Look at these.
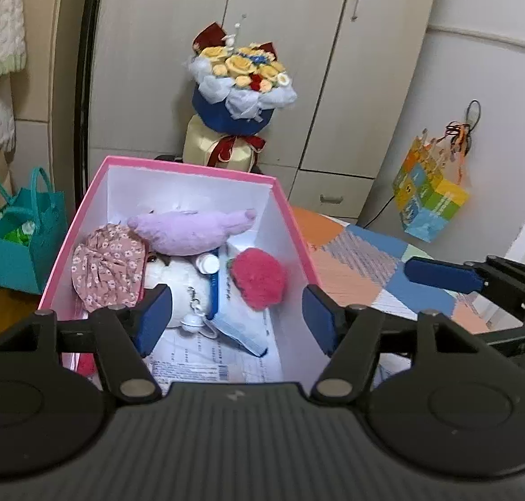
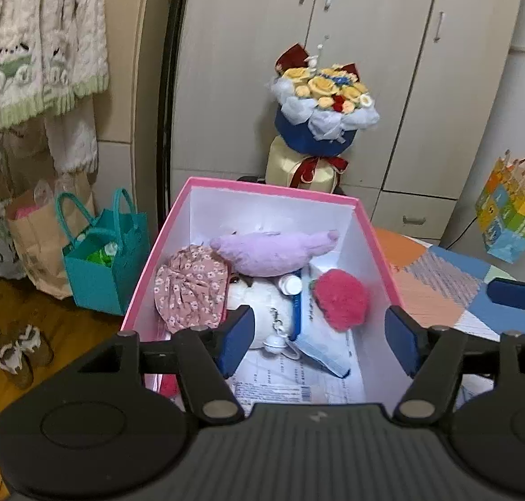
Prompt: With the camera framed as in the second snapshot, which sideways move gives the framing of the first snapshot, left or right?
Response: Right.

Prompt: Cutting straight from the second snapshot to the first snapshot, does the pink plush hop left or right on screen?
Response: Left.

